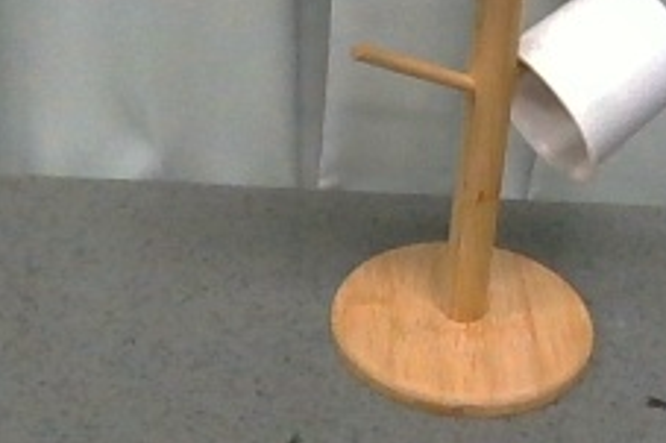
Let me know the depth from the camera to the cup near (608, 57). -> 50.4 centimeters
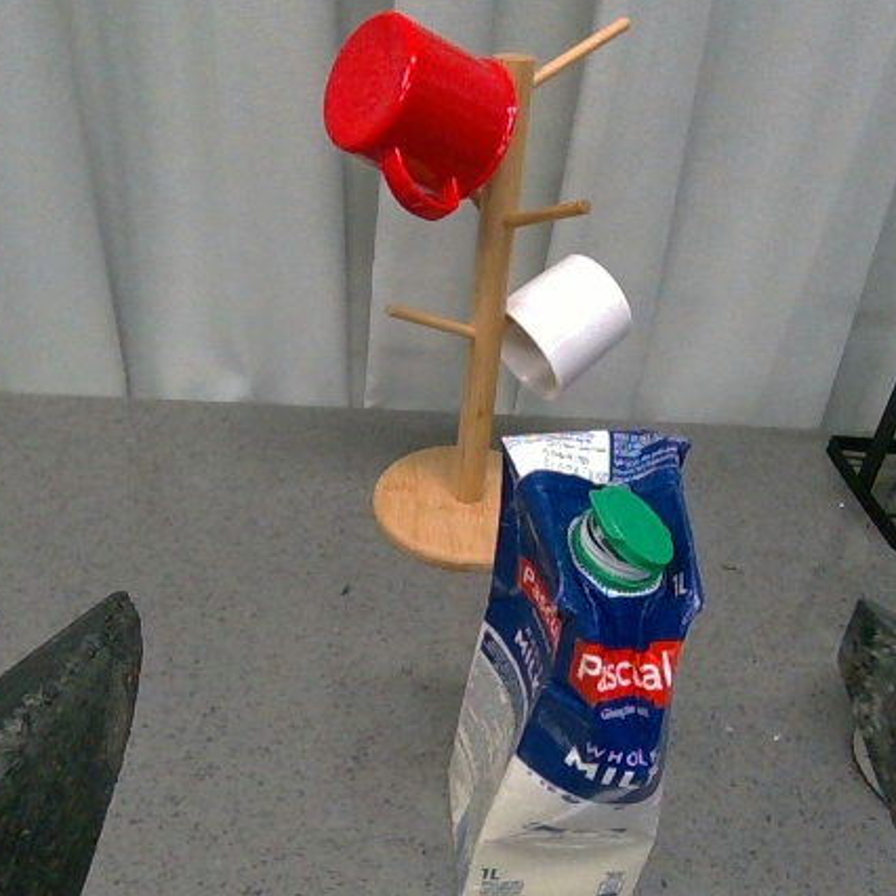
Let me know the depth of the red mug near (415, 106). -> 37.7 centimeters
